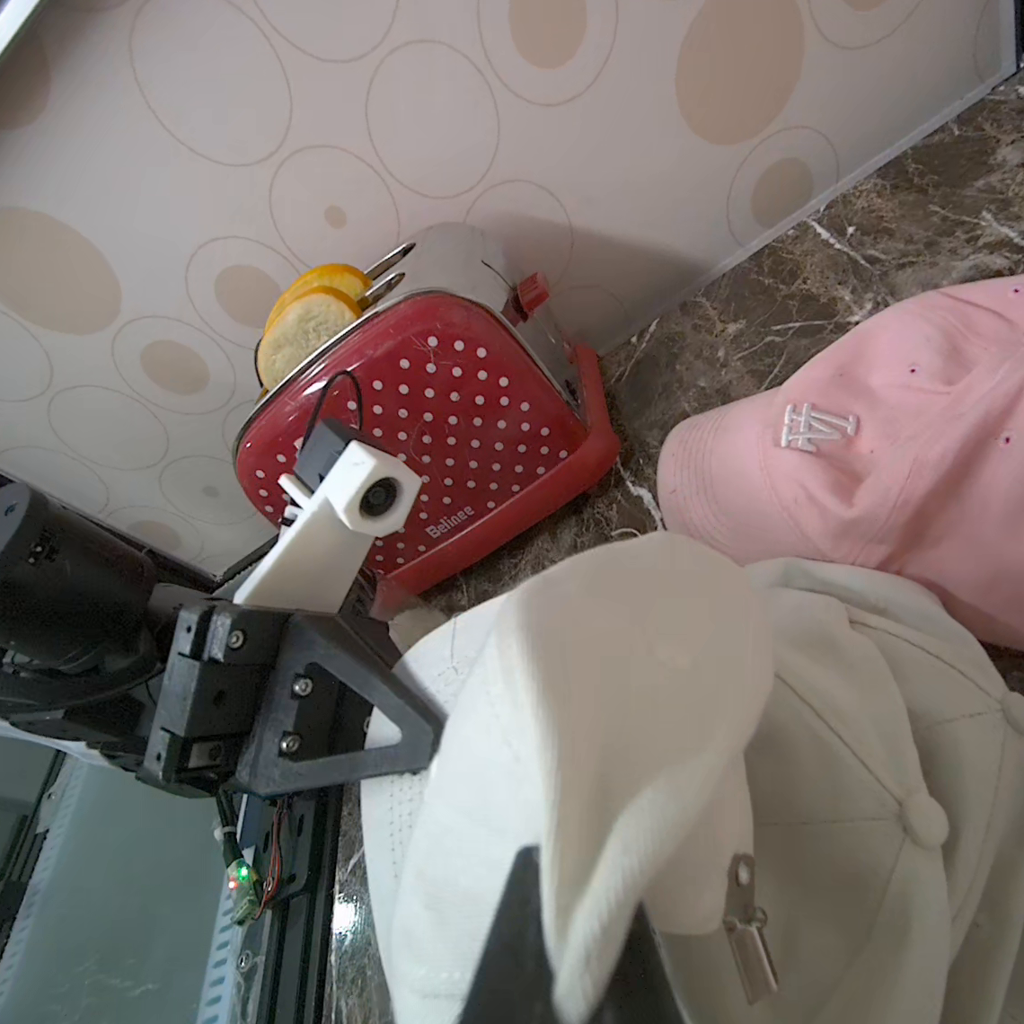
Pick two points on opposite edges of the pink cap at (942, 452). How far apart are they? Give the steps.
Physical size ≈ 15.2 cm
Opposite edges: (903, 575), (998, 279)
Size in the image = √((998 − 903)² + (575 − 279)²) = 311 px
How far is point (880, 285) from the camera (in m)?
0.425
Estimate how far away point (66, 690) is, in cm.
26.1
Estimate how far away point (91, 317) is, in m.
0.545
